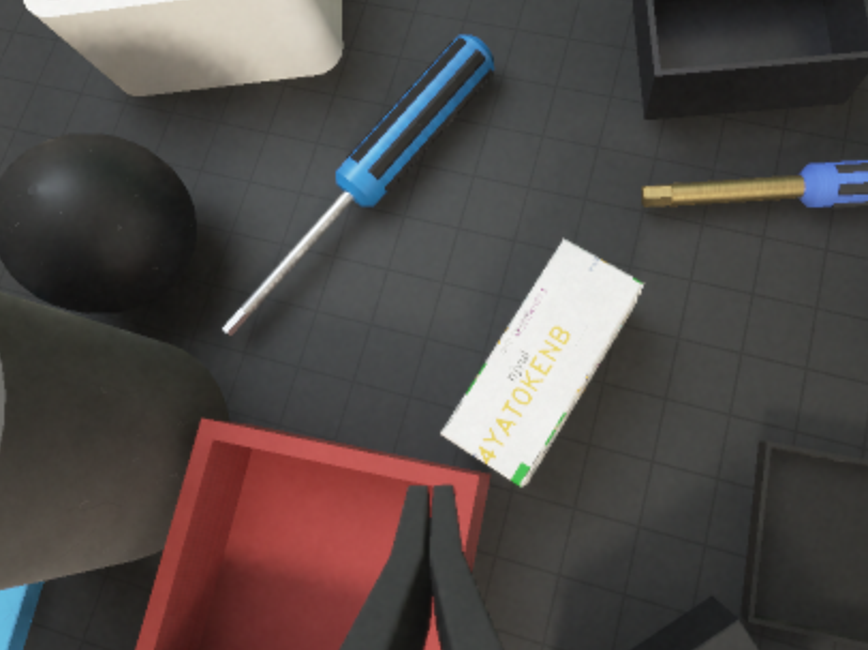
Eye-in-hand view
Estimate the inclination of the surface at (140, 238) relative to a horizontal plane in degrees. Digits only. 63
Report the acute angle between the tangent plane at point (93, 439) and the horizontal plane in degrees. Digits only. 90
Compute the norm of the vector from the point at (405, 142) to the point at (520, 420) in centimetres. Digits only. 11
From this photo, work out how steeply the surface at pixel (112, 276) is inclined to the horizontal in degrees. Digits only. 66
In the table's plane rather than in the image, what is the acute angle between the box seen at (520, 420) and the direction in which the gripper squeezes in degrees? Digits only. 56
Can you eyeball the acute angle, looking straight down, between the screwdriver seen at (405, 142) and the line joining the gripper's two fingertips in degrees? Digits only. 48
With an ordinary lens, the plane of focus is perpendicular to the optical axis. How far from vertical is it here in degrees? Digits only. 74
